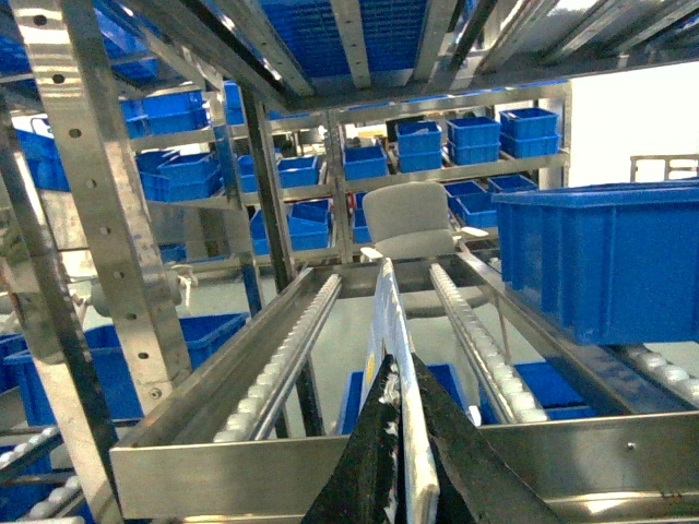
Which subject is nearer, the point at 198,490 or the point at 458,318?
the point at 198,490

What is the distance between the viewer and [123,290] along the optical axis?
500 millimetres

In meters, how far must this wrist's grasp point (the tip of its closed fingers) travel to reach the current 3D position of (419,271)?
1.162

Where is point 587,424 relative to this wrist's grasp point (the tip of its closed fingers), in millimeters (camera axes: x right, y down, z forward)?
(180, 105, 261)

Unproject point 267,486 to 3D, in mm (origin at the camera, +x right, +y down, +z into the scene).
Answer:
(-85, 199, 401)

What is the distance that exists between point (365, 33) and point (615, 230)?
602mm

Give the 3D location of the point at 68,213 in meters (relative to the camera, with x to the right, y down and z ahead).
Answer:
(-0.351, -0.070, 0.524)

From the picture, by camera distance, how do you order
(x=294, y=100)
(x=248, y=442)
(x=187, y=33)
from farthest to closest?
(x=294, y=100) > (x=187, y=33) > (x=248, y=442)

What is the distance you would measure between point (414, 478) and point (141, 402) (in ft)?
1.828

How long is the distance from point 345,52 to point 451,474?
892mm

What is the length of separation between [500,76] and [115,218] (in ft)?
3.163

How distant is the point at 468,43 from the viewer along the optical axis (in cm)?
93.0

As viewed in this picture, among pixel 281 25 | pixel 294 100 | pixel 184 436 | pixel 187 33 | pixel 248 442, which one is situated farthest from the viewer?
pixel 294 100

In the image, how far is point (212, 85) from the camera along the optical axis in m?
1.021

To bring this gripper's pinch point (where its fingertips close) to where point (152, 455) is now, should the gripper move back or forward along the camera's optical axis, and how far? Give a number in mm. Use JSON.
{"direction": "forward", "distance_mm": 306}

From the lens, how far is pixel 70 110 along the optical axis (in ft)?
1.437

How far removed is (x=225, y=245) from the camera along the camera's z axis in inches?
44.43

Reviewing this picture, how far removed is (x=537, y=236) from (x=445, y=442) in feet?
1.854

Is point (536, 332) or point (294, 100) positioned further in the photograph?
point (294, 100)

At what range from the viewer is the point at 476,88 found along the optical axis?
3.603ft

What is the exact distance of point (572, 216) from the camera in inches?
19.52

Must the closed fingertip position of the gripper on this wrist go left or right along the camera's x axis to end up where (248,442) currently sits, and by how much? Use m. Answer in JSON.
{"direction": "left", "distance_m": 0.109}

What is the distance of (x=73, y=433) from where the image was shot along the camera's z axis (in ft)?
1.762

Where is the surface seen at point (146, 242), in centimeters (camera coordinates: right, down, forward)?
(-24.8, -3.3, 51.0)

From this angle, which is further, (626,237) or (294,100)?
(294,100)

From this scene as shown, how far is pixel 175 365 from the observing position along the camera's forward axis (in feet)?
1.785

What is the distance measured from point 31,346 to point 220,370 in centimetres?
22.0
